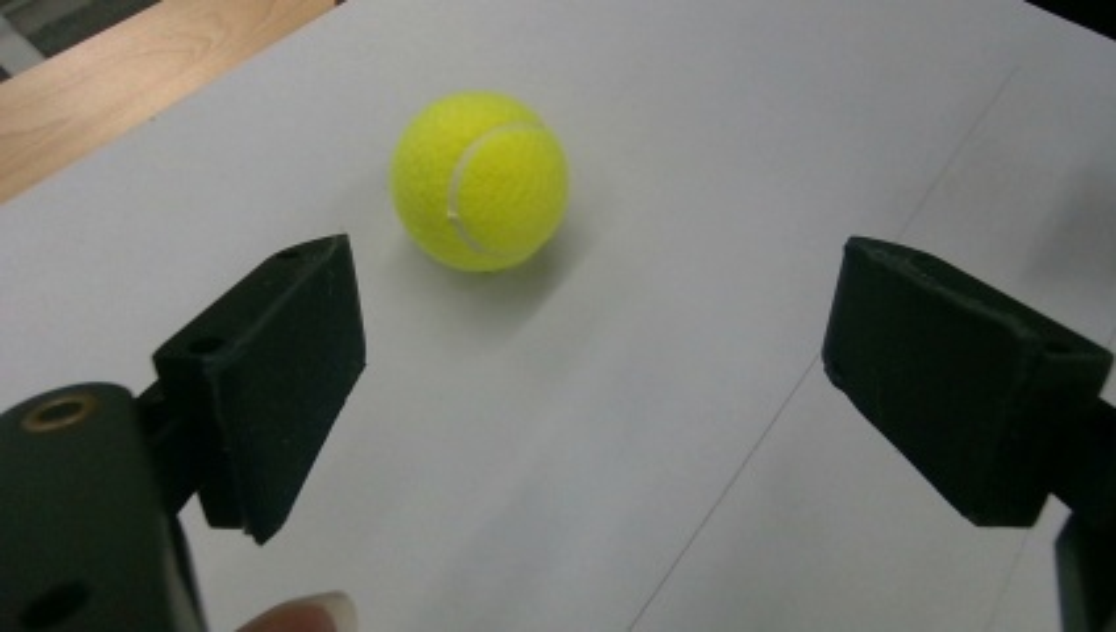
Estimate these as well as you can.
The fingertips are 11.4 cm off the tabletop.
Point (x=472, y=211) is 5.1 cm above the tabletop.
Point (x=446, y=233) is 4.1 cm above the tabletop.
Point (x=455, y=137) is 6.3 cm above the tabletop.
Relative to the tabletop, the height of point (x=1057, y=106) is 0.0 cm.
